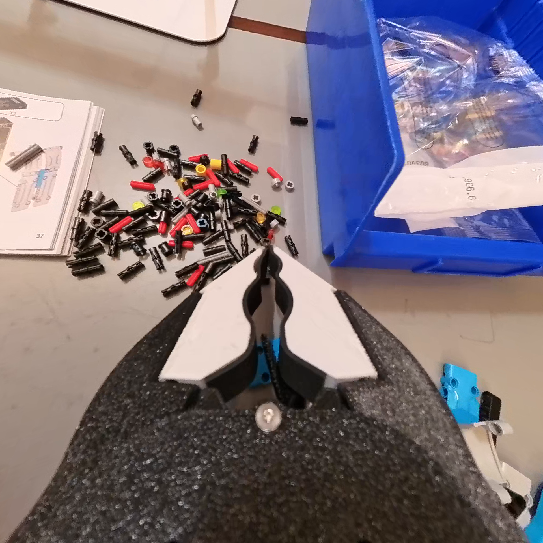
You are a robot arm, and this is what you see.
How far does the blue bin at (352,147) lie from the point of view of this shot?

approximately 0.122 metres

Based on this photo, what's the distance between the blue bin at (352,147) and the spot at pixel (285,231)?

approximately 0.075 metres

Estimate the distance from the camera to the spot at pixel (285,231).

approximately 0.181 metres

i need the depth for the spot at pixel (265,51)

approximately 0.236 metres

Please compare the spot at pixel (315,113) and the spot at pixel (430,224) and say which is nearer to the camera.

the spot at pixel (430,224)

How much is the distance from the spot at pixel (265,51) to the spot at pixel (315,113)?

approximately 0.100 metres

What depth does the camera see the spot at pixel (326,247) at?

approximately 0.170 metres

